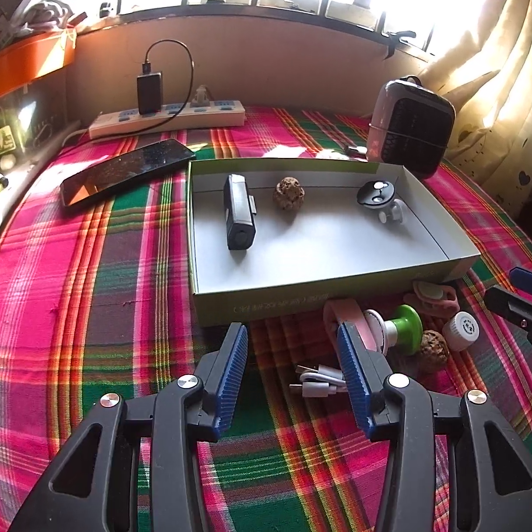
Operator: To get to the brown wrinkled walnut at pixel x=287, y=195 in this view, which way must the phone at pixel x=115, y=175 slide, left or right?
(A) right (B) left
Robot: A
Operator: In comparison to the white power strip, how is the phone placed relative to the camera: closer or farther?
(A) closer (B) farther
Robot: A
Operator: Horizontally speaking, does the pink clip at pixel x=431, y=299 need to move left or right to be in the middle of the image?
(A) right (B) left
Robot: B
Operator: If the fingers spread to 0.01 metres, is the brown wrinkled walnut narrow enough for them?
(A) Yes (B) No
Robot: B
